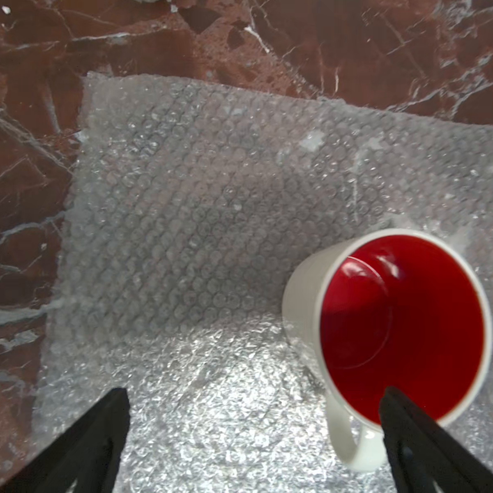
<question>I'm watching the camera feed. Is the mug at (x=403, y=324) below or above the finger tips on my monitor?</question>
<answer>Above</answer>
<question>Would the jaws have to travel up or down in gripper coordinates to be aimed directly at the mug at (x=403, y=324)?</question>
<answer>Down</answer>
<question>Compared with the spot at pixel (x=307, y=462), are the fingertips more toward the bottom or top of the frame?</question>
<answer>Top</answer>
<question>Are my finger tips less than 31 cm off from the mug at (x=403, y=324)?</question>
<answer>Yes</answer>
